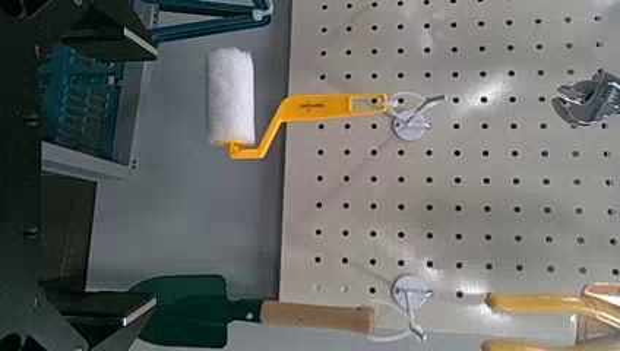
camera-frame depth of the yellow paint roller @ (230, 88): 0.26m
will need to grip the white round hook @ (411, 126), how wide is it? 0.03m
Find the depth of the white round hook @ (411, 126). 0.34m
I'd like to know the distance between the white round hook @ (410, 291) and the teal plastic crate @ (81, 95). 0.36m
